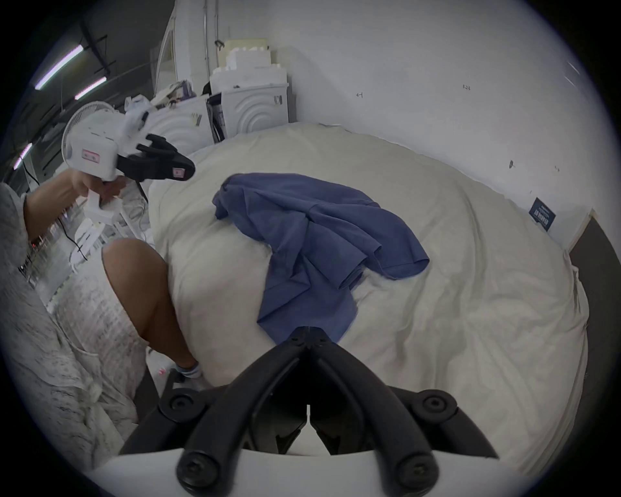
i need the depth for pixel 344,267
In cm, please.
25.1 centimeters
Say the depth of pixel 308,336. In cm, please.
9.5 centimeters
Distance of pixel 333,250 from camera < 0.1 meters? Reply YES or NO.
NO
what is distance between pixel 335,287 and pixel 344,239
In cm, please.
8.3 centimeters
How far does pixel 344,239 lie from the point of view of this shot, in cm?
29.0 centimeters
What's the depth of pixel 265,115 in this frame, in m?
1.128 meters
